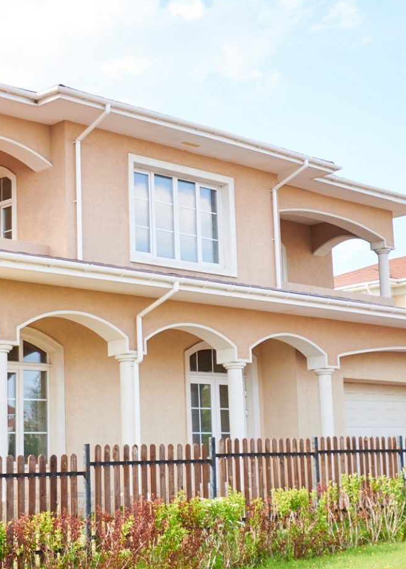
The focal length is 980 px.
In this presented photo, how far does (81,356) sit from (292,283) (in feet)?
19.9

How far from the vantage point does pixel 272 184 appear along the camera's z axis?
1965 cm

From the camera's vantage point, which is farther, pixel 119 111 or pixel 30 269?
pixel 119 111

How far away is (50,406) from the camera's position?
1629cm

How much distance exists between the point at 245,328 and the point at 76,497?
7411mm

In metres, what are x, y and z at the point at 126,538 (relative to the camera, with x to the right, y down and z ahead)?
(-0.76, 2.53, 9.78)

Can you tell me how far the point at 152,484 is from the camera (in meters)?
11.1

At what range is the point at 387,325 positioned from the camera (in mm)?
19775

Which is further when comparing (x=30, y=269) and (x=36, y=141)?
(x=36, y=141)

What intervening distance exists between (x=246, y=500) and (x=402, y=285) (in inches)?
1106

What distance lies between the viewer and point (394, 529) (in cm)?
1249

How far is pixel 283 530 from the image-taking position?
1153 cm

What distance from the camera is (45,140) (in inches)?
648

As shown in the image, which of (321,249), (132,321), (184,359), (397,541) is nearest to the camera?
(397,541)

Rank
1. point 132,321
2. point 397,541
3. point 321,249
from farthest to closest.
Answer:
point 321,249 > point 132,321 > point 397,541

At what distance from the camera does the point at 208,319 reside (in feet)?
54.5

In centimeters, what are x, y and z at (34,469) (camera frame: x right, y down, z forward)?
(-170, 187, 991)

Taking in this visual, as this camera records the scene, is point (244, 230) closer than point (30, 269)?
No

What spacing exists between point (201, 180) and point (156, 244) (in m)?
1.81

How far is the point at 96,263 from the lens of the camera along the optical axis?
14.3 meters

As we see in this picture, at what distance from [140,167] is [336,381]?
6.07 meters

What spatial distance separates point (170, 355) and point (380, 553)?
7.38 m

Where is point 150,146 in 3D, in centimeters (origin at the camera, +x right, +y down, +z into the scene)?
(-95, -247, 1753)
